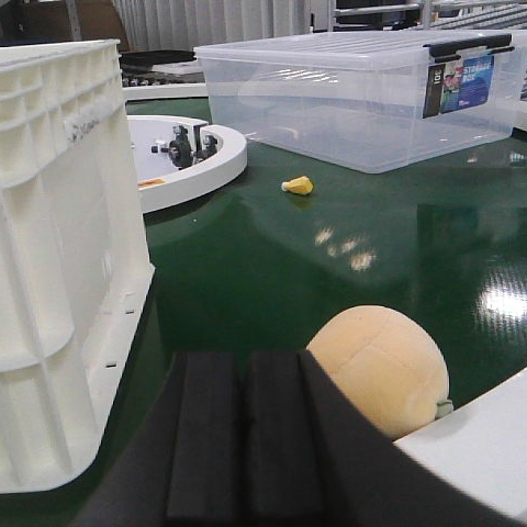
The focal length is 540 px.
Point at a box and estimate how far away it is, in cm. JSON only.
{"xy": [369, 101], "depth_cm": 78.0}
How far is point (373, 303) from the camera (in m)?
0.47
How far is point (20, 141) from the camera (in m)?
0.25
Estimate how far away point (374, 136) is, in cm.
80.5
